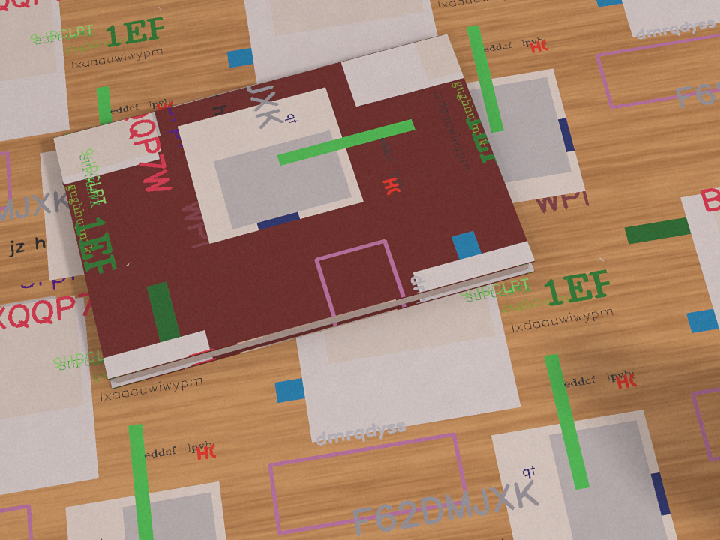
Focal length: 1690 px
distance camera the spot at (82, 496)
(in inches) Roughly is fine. Roughly 26in.
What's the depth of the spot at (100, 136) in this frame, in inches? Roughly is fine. Roughly 29in.
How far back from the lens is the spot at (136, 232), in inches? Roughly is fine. Roughly 28in.
